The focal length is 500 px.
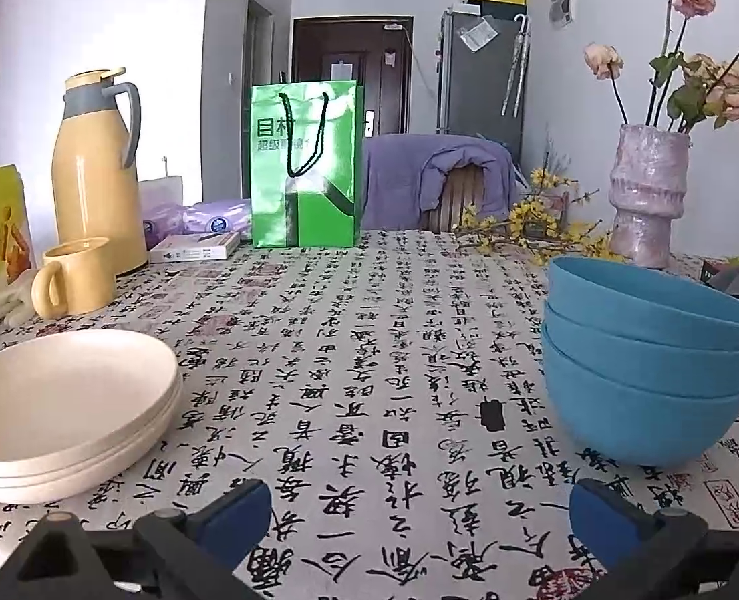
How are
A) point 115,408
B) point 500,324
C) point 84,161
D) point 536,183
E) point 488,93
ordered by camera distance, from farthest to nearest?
point 488,93 → point 536,183 → point 84,161 → point 500,324 → point 115,408

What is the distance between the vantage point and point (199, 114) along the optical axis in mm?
2758

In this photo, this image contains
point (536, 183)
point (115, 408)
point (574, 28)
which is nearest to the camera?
point (115, 408)

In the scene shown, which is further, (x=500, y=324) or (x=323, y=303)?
(x=323, y=303)

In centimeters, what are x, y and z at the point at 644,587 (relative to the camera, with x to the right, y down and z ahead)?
(4.1, 4.3, 5.8)

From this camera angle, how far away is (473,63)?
298.6cm

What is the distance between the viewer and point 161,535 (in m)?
0.08

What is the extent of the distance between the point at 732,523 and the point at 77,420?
1.479 ft

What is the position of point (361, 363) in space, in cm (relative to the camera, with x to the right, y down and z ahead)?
(-0.7, 5.2, 41.6)

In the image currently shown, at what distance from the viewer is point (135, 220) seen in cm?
70.4

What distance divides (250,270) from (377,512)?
0.50 metres

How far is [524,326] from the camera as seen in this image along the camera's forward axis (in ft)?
1.63

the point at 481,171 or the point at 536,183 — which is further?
the point at 481,171

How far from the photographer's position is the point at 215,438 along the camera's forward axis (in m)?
0.31

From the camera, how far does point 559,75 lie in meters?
2.30

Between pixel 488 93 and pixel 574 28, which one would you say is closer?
pixel 574 28

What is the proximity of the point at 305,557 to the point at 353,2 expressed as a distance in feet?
16.96

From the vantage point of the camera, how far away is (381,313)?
0.53m

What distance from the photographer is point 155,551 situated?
75 mm

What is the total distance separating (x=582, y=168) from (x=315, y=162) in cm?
163.2

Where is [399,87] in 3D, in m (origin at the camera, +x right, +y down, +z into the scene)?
(0.249, -2.123, 4.661)

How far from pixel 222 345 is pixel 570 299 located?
0.32 metres

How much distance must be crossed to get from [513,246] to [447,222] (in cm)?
60.4
